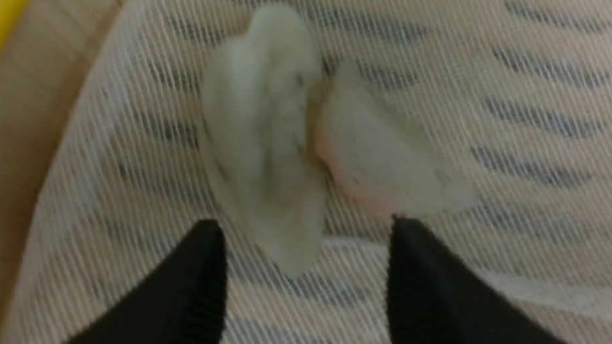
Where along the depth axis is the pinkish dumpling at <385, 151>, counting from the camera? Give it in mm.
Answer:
144 mm.
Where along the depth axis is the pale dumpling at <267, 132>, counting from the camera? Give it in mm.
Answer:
144 mm.
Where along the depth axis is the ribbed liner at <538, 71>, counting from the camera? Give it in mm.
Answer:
155 mm.
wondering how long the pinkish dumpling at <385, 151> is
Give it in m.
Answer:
0.038 m.
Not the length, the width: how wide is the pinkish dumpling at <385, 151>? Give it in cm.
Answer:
2.5 cm.
